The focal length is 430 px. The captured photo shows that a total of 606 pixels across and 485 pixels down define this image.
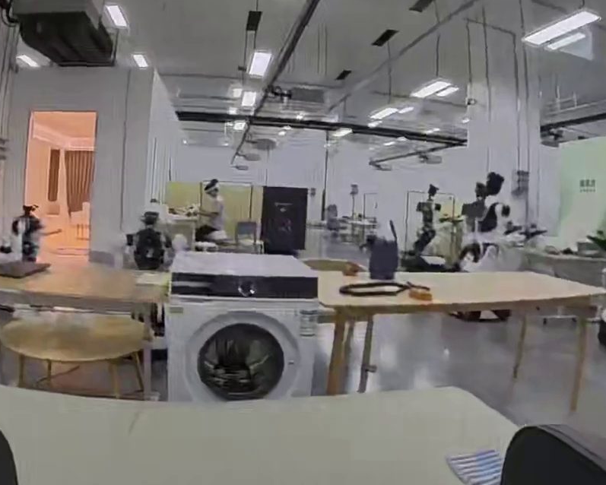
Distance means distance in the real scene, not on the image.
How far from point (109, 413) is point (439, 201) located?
23.077 ft

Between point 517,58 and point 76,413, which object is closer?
point 76,413

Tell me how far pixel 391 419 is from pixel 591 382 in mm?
2507

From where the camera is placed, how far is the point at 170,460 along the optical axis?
840mm

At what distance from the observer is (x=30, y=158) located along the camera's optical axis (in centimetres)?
586.3

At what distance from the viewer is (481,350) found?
3.55 m

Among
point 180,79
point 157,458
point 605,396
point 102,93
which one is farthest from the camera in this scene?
point 180,79

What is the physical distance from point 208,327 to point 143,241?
1545mm

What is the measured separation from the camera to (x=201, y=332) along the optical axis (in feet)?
5.40

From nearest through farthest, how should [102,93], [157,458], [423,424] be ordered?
[157,458] → [423,424] → [102,93]

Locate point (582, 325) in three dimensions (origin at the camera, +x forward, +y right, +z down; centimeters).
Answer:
(223.5, 167.2, 50.9)

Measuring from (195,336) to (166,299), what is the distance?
0.19m

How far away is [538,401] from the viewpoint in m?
2.46

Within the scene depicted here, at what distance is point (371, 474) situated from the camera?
85.0 cm

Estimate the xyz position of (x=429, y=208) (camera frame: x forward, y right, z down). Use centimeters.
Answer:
(702.2, 212.2, -54.5)

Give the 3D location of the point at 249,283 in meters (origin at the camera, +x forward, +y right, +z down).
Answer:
(1.658, -0.204, 0.161)

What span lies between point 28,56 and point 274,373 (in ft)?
22.11

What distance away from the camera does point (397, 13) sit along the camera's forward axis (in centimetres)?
806.4

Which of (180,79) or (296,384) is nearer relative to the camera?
(296,384)

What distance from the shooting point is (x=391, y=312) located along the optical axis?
1.80m

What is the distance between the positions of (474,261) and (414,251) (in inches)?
99.18

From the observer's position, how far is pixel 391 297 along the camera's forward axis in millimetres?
1884

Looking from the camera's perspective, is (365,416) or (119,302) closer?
(365,416)
